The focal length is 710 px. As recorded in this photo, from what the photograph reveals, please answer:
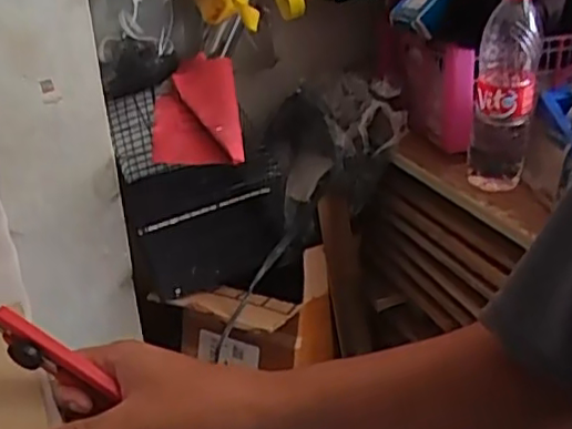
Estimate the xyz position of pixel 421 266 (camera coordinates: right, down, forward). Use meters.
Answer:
(0.178, 0.069, 0.950)

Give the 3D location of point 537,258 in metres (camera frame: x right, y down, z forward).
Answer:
(0.135, 0.024, 0.391)

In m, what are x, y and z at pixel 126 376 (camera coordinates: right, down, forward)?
(-0.096, 0.097, 0.419)

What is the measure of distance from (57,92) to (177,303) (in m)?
0.309

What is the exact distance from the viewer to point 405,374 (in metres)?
0.440

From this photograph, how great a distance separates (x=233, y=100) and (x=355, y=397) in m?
0.614

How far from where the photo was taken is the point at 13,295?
518mm

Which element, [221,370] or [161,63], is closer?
[221,370]

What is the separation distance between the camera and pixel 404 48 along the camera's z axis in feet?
3.170

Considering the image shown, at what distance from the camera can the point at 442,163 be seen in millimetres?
869

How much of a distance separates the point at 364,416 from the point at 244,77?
0.664 m

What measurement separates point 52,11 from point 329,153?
1.287 feet

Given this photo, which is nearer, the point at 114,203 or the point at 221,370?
the point at 221,370

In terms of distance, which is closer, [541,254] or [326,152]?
[541,254]

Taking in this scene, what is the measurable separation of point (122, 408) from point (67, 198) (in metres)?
0.510

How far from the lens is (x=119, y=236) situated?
36.82 inches

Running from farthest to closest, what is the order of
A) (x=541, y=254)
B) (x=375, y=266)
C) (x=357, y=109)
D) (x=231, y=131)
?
(x=375, y=266)
(x=357, y=109)
(x=231, y=131)
(x=541, y=254)

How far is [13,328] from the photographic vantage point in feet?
1.374

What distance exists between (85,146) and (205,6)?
0.242 metres

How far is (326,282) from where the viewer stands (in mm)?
946

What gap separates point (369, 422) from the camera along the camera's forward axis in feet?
1.435

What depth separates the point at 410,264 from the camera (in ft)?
3.191

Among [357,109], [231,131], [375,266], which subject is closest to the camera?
[231,131]
